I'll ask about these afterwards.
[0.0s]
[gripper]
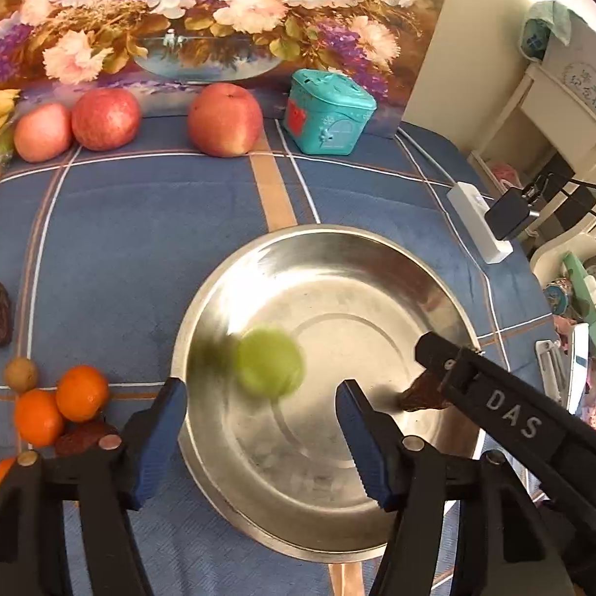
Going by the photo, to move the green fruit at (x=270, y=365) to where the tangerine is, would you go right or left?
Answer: left
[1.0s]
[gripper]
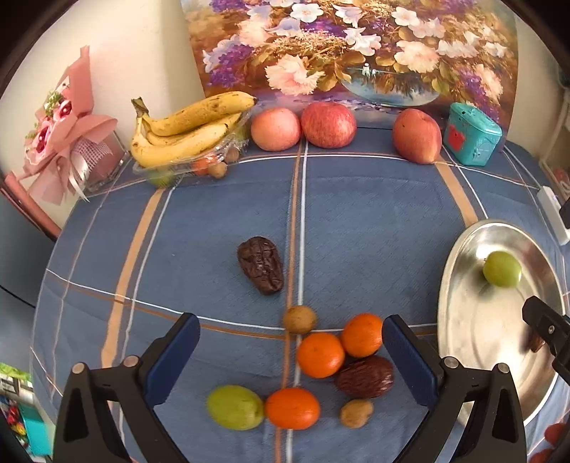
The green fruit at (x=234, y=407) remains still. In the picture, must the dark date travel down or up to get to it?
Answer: down
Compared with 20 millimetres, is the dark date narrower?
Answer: nope
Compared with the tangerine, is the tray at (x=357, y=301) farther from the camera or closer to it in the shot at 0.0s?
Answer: farther
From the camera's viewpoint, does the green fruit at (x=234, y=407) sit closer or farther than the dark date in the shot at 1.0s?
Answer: closer
